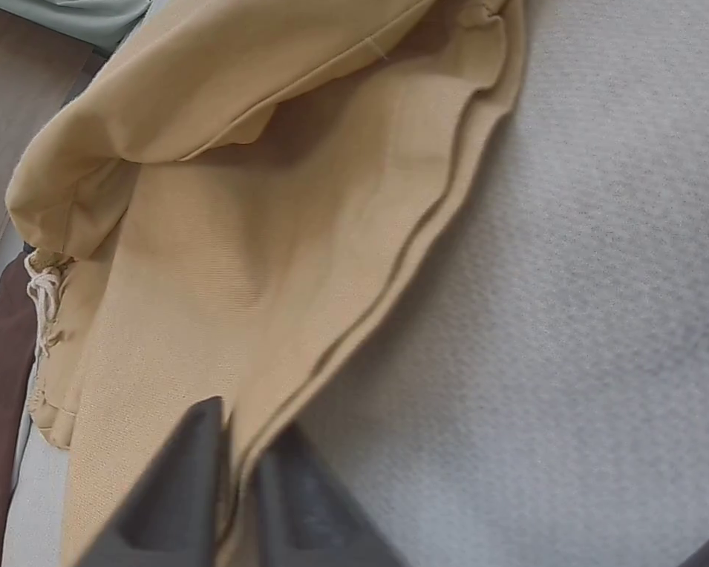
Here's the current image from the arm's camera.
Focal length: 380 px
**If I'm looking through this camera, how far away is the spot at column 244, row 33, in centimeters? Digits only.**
10.4

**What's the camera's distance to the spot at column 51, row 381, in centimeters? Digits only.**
24.5

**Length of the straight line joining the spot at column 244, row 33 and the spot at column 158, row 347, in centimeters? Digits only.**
12.2

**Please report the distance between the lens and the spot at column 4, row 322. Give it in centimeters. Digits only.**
35.1

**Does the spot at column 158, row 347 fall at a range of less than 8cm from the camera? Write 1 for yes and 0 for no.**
0

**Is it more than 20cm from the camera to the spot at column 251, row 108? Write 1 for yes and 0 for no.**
0

